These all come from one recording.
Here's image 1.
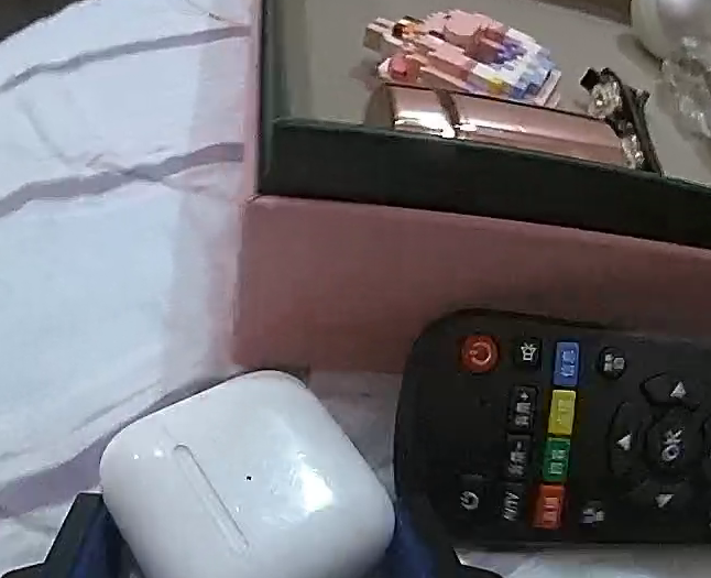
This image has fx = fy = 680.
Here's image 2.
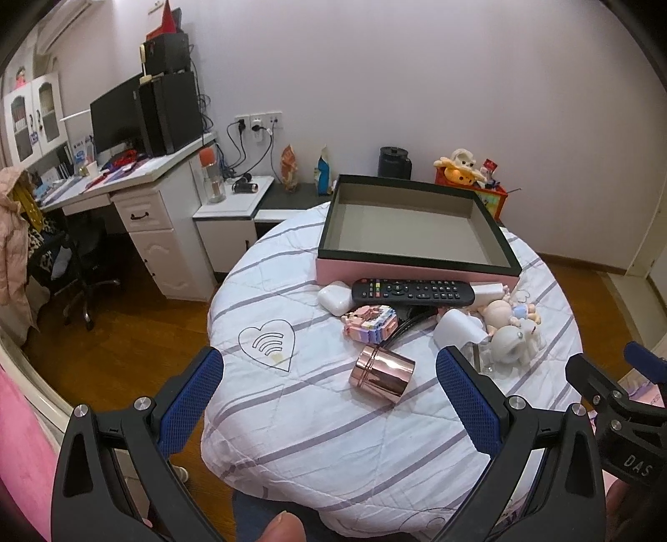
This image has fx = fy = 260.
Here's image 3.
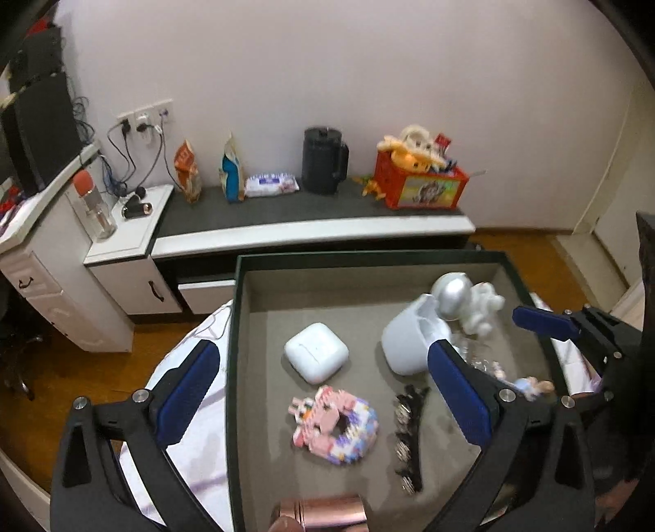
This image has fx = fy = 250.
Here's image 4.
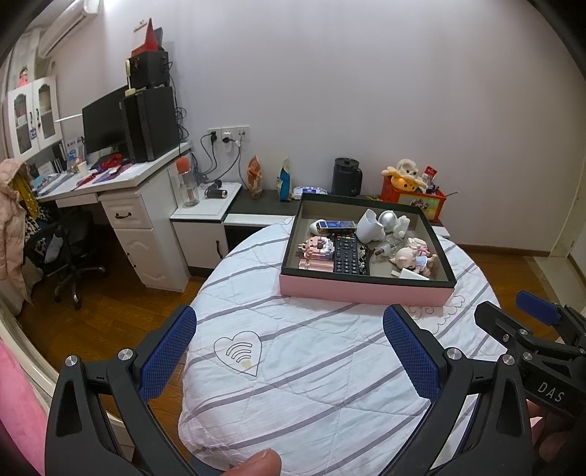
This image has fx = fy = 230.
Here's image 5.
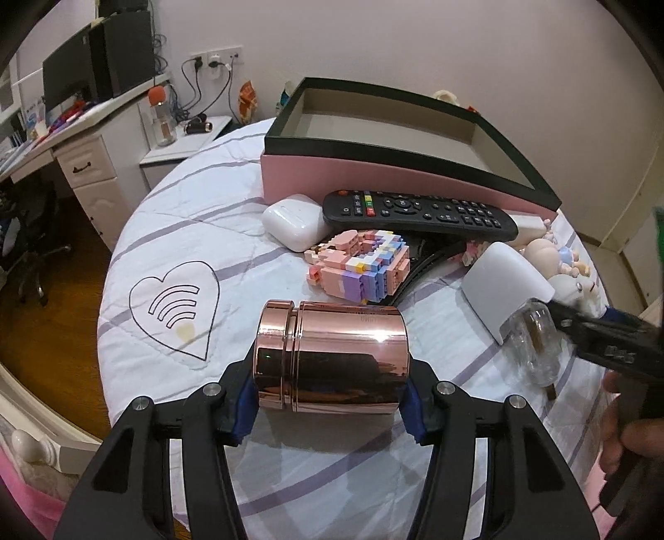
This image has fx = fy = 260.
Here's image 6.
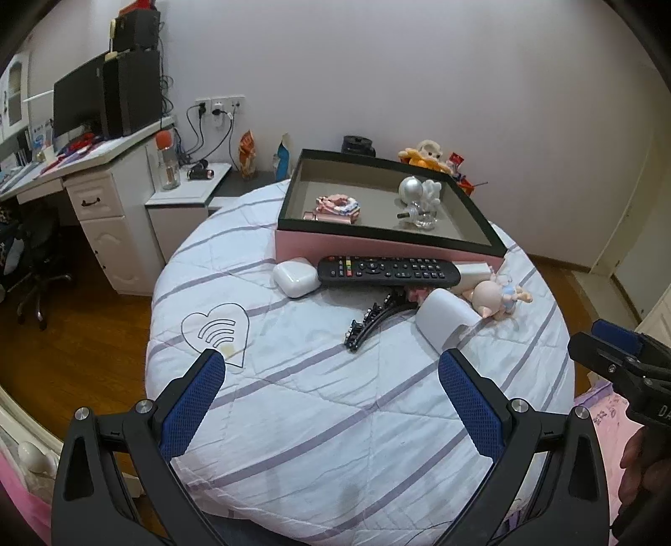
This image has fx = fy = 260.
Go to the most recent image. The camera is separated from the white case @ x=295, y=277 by 25.0 centimeters.
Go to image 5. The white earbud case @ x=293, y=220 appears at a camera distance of 16.2 centimeters.
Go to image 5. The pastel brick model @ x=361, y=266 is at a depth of 12.3 centimeters.
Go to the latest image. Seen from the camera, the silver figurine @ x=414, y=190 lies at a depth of 39.2 centimeters.
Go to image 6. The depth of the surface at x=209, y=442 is 14.5 centimeters.
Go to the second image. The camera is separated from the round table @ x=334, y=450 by 19.0 centimeters.
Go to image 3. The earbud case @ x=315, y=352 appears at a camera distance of 18.4 centimeters.
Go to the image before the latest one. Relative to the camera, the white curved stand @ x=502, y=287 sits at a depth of 13.0 centimeters.
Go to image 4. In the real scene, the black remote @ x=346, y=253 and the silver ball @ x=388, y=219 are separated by 13.8 centimeters, point to point.
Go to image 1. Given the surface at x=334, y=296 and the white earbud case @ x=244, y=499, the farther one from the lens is the surface at x=334, y=296.
